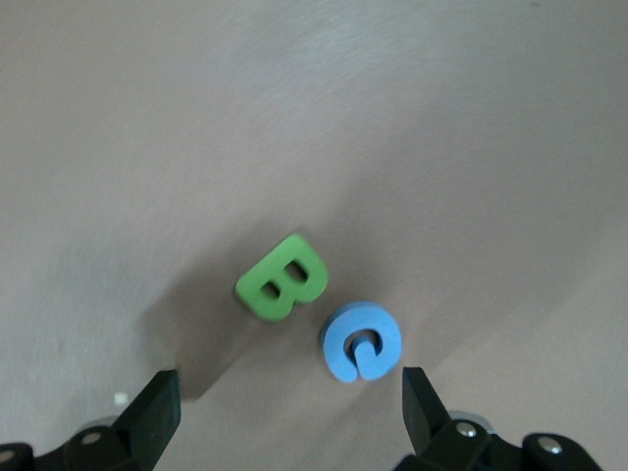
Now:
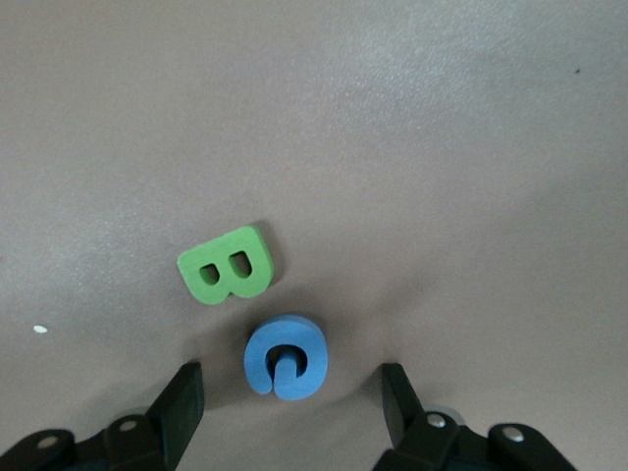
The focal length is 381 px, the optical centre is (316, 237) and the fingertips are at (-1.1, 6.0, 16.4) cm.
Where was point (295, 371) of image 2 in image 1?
[373, 351]
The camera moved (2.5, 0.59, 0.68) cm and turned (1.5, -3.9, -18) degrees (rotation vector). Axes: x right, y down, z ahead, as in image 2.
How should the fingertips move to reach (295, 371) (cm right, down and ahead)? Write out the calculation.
Same point in image 1: (373, 351)
Lens distortion: small
Without the rotation = (373, 351) rotated by (-1.5, 3.9, 18) degrees = (359, 379)
Shift in x = 359 - 295 = 64 px
Pixels from centre = 359 - 316 = 43 px
Depth = (focal length * move right - pixels from centre * move ahead) / shift = (381 * 2.5 - 43 * 0.68) / 64 = (952.5 - 29.24) / 64 = 923.26 / 64 = 14.4 cm
Right of the camera = (x - centre x) * depth / focal length = (295 - 316) * 14.4 / 381 = -0.8 cm
Down from the camera = (y - centre y) * depth / focal length = (371 - 237) * 14.4 / 381 = 5.1 cm
From the fingertips = (right, down, depth) - fingertips = (-0.8, 5.1, 14.4) - (-1.1, 6.0, 16.4) = (0.3, -0.9, -2.0) cm
Between the fingers? maybe
